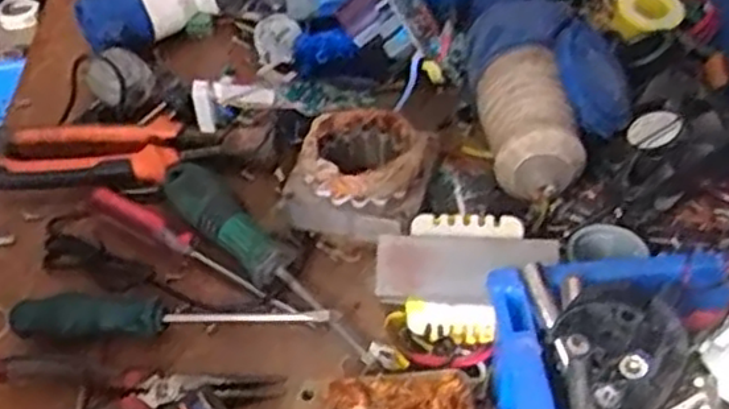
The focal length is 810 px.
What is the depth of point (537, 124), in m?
0.448
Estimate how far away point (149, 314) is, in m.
0.435
